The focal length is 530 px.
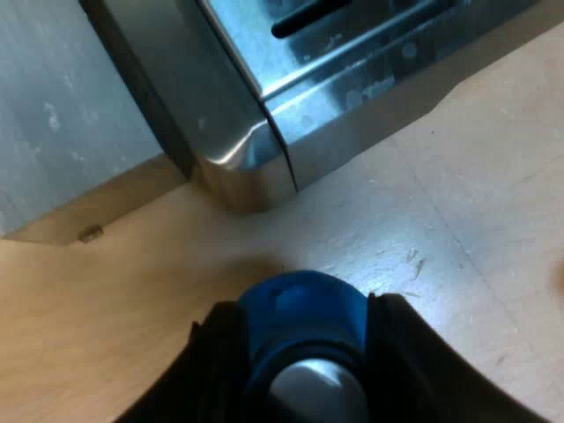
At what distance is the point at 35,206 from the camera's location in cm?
14.4

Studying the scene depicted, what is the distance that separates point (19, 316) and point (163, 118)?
0.307 feet

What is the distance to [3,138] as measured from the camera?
5.74 inches

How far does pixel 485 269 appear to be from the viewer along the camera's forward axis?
20.3 centimetres

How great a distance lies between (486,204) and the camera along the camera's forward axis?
0.674 feet

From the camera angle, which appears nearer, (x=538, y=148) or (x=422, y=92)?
(x=422, y=92)

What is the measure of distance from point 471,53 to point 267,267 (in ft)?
0.33

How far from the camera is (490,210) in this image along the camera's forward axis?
20.5 cm

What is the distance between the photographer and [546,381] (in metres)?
0.20

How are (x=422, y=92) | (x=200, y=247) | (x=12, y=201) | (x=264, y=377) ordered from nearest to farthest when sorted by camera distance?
(x=264, y=377)
(x=12, y=201)
(x=422, y=92)
(x=200, y=247)

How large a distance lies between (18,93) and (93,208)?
0.124 feet

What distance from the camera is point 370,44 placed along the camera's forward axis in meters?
0.15

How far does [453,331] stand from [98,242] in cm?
13.4

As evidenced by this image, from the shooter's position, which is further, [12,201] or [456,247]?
[456,247]

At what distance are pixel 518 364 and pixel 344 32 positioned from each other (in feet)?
0.45

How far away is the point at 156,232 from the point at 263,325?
8.4 centimetres

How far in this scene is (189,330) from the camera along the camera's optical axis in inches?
7.58

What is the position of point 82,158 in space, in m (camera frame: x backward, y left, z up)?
(-0.146, 0.056, 0.018)

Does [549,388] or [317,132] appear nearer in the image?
[317,132]

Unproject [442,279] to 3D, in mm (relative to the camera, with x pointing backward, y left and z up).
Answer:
(-201, -58, -21)

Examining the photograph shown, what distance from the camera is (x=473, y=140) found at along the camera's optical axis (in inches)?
8.19

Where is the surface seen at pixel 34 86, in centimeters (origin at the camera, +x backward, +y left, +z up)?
(-14.8, 7.0, 3.8)

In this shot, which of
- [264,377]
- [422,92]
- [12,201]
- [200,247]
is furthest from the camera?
[200,247]
